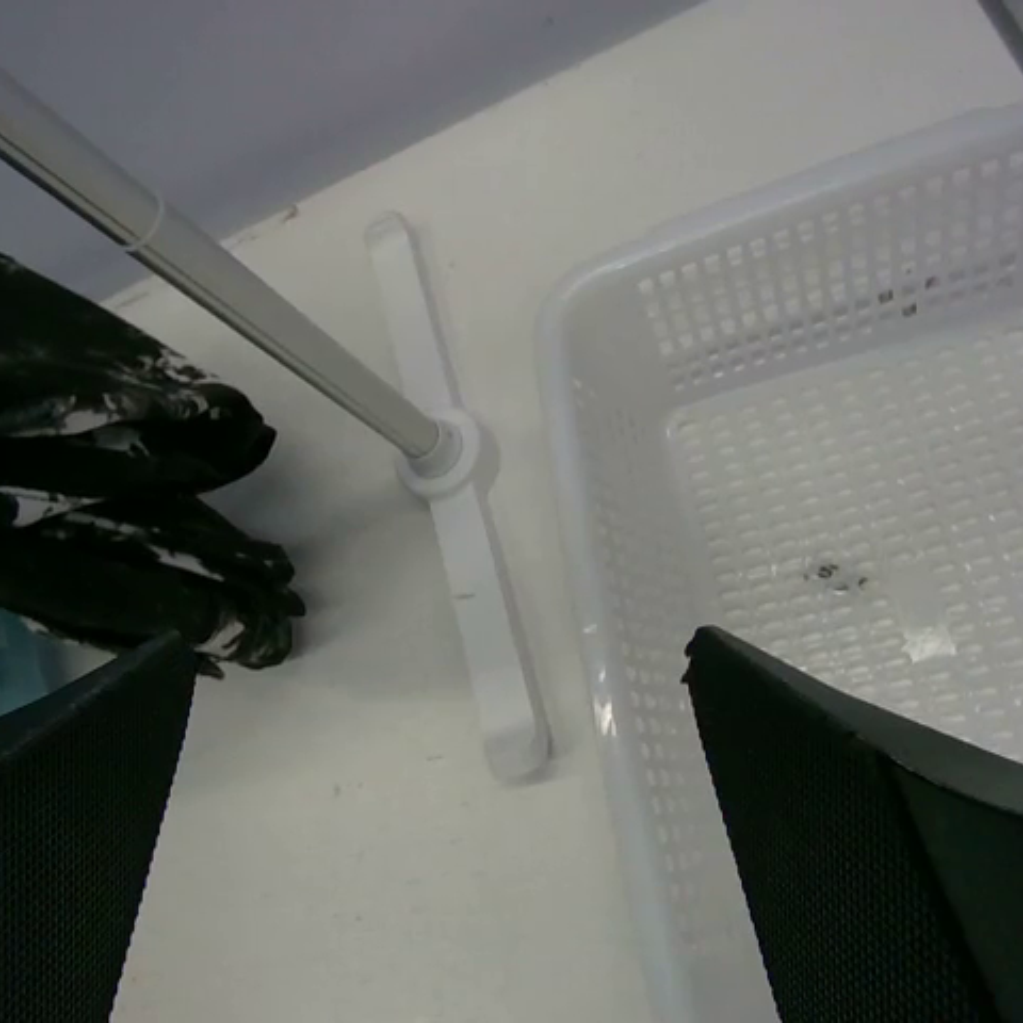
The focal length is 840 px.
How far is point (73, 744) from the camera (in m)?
0.100
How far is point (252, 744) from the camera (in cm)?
50.7
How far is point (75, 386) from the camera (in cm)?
32.7
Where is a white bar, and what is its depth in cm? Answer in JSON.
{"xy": [150, 239], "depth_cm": 29.0}
